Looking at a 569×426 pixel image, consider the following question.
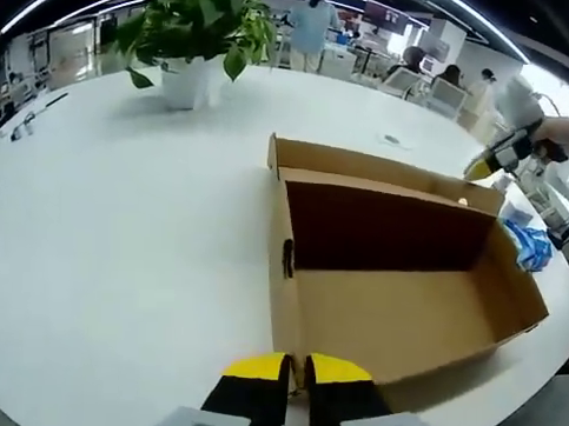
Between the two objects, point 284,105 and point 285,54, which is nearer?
point 284,105

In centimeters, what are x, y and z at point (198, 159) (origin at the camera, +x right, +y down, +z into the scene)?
(-13.1, -8.3, 35.7)

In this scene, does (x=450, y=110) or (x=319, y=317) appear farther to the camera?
(x=450, y=110)

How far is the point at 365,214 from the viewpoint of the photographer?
0.21 meters

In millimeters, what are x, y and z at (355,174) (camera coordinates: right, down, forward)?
(106, -59, 362)

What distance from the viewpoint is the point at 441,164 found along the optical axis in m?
0.53

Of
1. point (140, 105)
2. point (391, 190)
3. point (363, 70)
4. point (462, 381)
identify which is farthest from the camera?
point (363, 70)

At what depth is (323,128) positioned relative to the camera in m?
0.51

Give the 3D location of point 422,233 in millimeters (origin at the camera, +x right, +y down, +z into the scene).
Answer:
(144, 19, 231)

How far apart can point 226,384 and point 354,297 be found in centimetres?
17.1

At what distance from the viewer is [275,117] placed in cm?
51.1

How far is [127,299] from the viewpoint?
18.9 cm

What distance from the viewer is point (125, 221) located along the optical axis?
25.1 centimetres

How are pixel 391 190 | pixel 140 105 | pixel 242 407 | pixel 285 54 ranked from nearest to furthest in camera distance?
pixel 242 407 < pixel 391 190 < pixel 140 105 < pixel 285 54

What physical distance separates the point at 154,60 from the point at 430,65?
12.139 ft

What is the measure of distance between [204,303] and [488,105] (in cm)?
389.0

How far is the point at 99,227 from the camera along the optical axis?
0.24 meters

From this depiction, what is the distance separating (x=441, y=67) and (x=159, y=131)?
3.90m

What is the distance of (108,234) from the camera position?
235 mm

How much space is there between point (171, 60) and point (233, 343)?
480 mm

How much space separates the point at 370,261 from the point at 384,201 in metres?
0.07

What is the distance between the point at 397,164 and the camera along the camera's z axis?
14.37 inches

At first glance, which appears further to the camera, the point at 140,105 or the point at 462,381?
the point at 140,105
